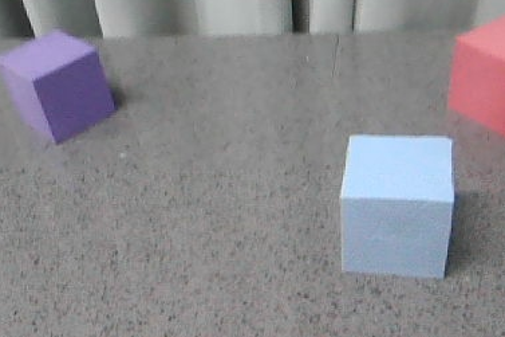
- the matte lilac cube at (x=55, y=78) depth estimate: 50.5 cm
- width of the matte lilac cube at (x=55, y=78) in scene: 7.8 cm
